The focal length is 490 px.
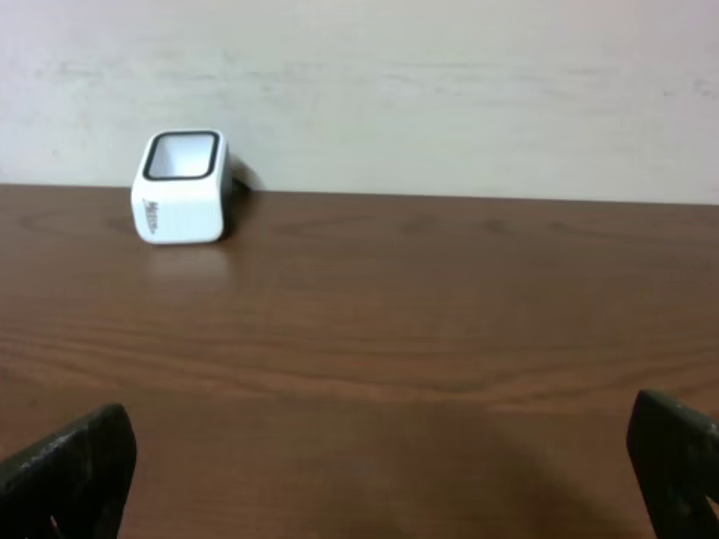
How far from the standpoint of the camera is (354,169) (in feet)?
1.938

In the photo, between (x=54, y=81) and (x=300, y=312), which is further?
(x=54, y=81)

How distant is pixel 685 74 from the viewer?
492 millimetres

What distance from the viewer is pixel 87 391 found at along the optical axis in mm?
333

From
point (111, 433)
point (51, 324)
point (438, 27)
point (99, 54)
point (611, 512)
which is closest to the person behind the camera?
point (111, 433)

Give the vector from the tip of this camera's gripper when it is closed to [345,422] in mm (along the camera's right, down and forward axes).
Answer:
(-11, 61, 207)

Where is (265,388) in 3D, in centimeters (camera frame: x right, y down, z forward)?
(-6.3, 8.0, 32.9)

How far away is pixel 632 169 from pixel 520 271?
231 mm

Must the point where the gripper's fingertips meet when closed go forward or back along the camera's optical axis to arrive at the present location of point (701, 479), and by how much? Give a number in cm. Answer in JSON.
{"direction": "back", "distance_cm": 2.1}

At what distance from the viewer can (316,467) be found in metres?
0.275

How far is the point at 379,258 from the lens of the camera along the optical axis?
47.2 cm

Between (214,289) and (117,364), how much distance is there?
0.348ft

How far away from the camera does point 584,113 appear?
1.718 feet

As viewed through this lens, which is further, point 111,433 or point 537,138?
point 537,138

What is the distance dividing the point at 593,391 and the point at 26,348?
41.3 cm

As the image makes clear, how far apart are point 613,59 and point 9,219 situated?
2.278ft

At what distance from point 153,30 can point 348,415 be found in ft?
1.552

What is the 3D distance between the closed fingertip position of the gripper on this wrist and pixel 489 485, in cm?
19.8

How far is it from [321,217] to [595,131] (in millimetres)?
322

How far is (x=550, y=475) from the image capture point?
0.265 m

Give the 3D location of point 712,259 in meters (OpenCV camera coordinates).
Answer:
(0.339, -0.009, 0.453)

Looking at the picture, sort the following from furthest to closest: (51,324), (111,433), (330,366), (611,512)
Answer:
(51,324), (330,366), (611,512), (111,433)

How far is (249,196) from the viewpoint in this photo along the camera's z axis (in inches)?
23.90

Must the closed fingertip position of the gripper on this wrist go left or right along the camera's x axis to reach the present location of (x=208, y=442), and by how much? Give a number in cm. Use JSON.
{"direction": "left", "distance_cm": 9.2}

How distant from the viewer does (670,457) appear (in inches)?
3.17

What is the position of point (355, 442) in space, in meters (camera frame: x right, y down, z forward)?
(-0.002, 0.103, 0.289)

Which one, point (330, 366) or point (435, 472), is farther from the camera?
point (330, 366)
